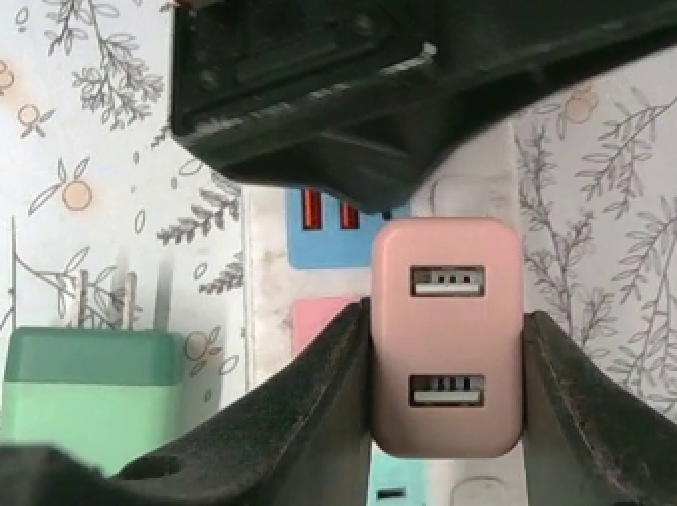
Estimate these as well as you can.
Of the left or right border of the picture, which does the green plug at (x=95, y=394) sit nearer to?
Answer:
Left.
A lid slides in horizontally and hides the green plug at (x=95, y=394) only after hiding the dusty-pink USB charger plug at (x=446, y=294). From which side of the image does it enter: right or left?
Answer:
Right.
